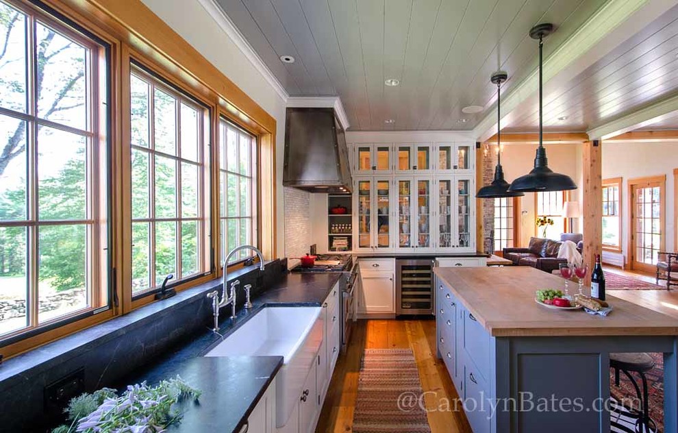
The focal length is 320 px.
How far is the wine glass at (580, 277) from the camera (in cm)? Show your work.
Endpoints: (578, 266), (582, 294)
Physical size ≈ 17.7 cm
Apparent size = √((582 - 578)² + (294 - 266)²) = 28 px
Depth = focal length × physical size / apparent size = 320 × 17.7 / 28 = 202.3 cm
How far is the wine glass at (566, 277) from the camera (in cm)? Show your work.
Endpoints: (564, 264), (570, 296)
Physical size ≈ 21.2 cm
Apparent size = √((570 - 564)² + (296 - 264)²) = 33 px
Depth = focal length × physical size / apparent size = 320 × 21.2 / 33 = 205.6 cm
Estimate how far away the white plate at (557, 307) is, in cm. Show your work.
Endpoints: (535, 301), (581, 308)
Physical size ≈ 26.9 cm
Apparent size = √((581 - 535)² + (308 - 301)²) = 47 px
Depth = focal length × physical size / apparent size = 320 × 26.9 / 47 = 183.1 cm
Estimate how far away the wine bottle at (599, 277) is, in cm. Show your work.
Endpoints: (598, 254), (598, 299)
Physical size ≈ 27.8 cm
Apparent size = 299 - 254 = 45 px
Depth = focal length × physical size / apparent size = 320 × 27.8 / 45 = 197.7 cm
